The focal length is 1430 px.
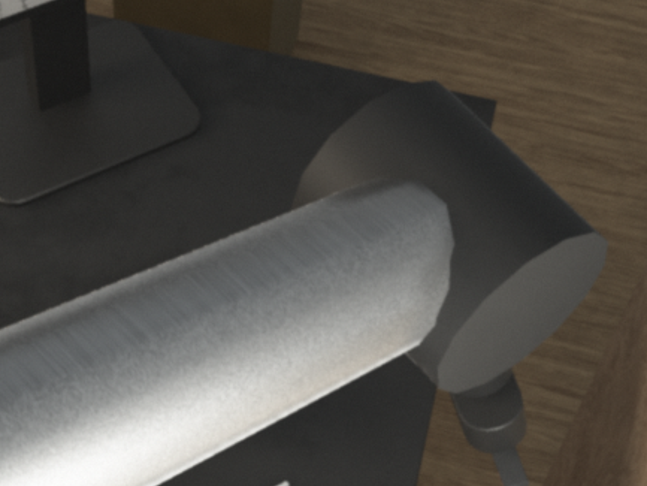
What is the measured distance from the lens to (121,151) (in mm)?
1327

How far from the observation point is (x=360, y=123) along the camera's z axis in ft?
2.26

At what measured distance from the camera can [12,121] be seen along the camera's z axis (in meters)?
1.34

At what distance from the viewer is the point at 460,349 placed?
668mm

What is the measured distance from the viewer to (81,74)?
4.403ft

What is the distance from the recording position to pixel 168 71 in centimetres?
139.4

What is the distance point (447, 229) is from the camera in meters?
0.66

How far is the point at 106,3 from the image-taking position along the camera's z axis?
2.70m

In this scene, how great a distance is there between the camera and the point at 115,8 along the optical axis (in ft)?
7.61

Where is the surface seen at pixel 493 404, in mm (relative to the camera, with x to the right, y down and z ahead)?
(95, 90, 806)
